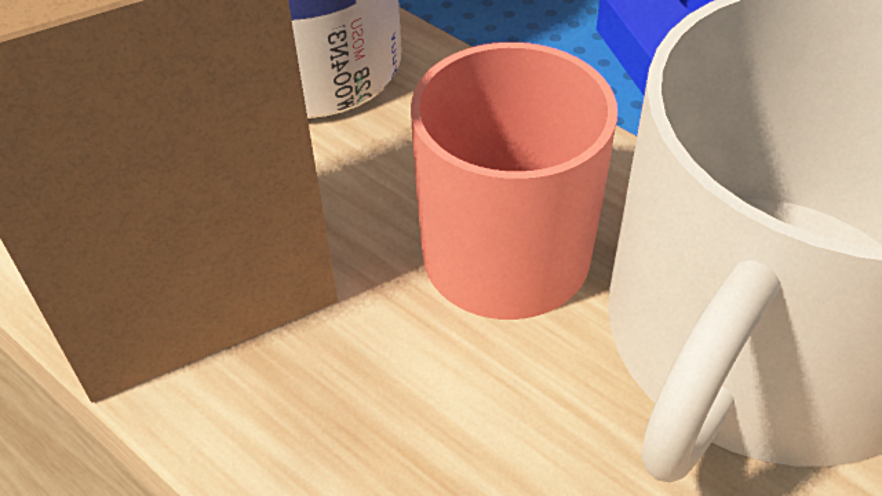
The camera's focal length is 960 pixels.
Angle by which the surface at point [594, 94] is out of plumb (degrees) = 1
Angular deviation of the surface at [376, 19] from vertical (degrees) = 0
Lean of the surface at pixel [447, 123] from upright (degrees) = 1
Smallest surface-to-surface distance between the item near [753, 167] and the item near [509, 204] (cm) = 0.6
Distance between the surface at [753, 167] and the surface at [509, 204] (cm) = 9.2
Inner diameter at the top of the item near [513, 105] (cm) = 4.8
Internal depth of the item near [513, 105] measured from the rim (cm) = 5.1
